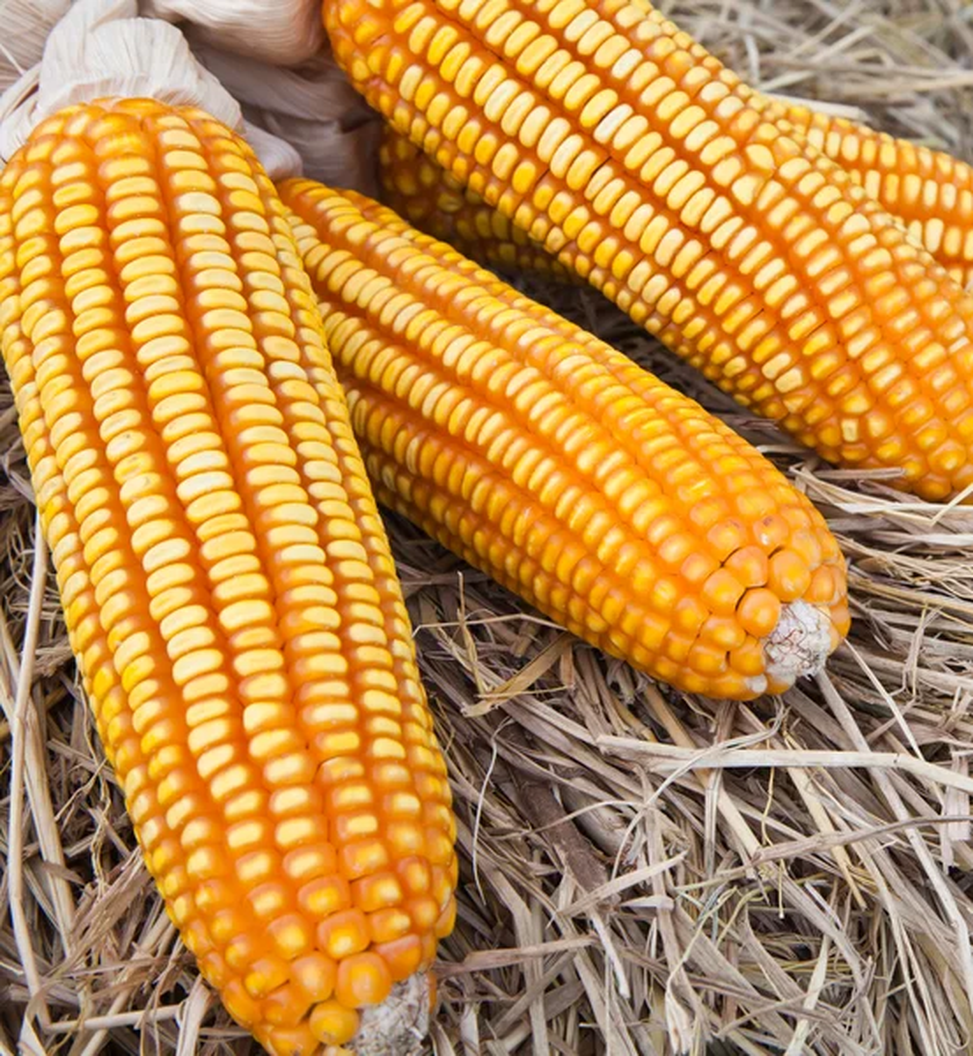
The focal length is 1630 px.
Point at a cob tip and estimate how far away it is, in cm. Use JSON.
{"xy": [797, 643], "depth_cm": 32.9}
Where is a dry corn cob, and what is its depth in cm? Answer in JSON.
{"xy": [565, 462], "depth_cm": 34.4}
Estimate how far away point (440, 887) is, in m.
0.292
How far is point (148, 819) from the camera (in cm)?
29.4
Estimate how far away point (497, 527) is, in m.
0.357
